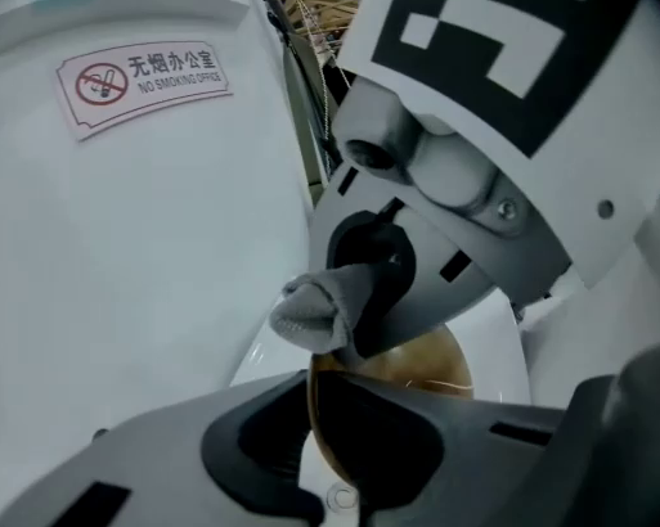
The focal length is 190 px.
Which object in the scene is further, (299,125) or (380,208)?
(299,125)

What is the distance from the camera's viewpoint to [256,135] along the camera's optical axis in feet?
1.054

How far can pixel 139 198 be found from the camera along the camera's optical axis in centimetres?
16.0

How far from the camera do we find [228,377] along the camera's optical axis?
0.264 m

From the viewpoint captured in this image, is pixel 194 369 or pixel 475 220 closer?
pixel 475 220

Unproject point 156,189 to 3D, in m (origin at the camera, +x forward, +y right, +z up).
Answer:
(0.178, -0.208, 0.095)

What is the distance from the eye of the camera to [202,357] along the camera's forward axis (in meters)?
0.229

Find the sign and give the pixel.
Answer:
(142,82)

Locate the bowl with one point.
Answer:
(420, 370)

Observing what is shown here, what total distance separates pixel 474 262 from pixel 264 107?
0.455 metres

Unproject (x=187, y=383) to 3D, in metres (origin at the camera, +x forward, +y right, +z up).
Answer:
(0.200, -0.198, -0.167)

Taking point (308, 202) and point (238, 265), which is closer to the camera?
point (238, 265)

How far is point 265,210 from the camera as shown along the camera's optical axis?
1.161 ft

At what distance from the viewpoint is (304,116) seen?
1.189ft

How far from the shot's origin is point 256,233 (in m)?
0.334

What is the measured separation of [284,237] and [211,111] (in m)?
0.270

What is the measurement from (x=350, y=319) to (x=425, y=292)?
41 millimetres

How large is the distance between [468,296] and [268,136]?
42.7 centimetres

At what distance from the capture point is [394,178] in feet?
0.272
